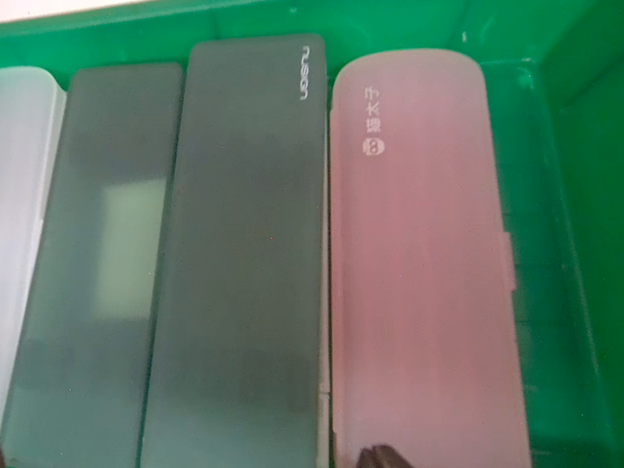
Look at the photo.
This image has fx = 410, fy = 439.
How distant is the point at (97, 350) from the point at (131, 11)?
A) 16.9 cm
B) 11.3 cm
A) 16.9 cm
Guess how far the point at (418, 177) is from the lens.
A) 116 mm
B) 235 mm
B) 235 mm
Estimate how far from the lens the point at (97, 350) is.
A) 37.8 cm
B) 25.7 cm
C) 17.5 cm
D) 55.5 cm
C) 17.5 cm
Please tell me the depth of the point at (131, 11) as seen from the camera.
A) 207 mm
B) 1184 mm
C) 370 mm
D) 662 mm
A) 207 mm
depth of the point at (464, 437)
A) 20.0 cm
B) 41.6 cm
A) 20.0 cm
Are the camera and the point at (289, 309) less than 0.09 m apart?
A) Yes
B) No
B) No
